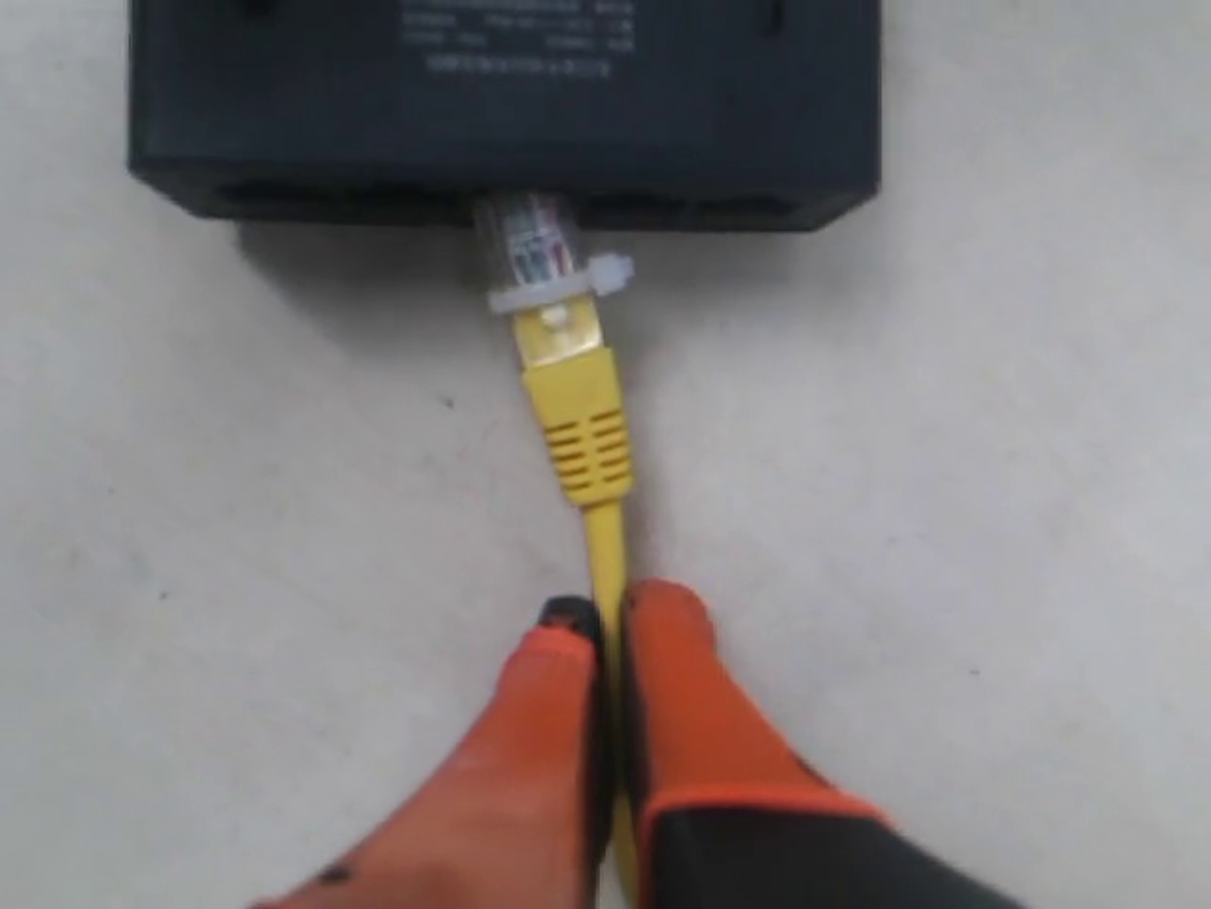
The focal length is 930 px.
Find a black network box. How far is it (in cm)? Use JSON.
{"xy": [502, 97], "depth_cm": 9.9}
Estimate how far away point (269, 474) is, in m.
0.130
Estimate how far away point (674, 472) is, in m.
0.136
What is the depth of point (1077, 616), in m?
0.150
